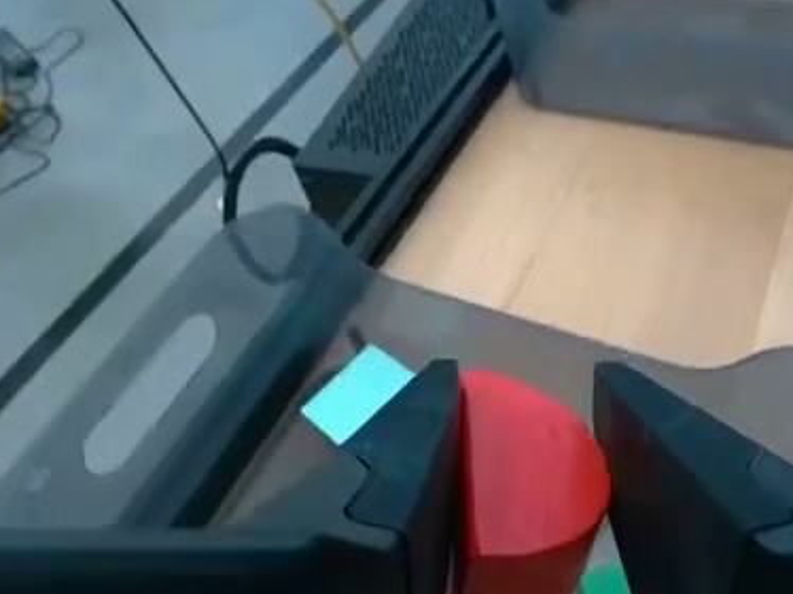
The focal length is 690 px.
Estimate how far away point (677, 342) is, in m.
0.267
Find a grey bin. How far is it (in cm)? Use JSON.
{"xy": [685, 3], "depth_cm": 40.2}
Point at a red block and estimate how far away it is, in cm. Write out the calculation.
Position in the image: (535, 476)
Edge pixels: (465, 515), (597, 524)
Apparent size = √((597 − 465)² + (524 − 515)²) = 132 px
Physical size ≈ 1.6 cm
Distance = focal length × physical size ÷ apparent size = 690 × 1.6 ÷ 132 = 8.4 cm
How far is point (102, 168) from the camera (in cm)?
179.6
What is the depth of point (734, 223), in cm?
29.9
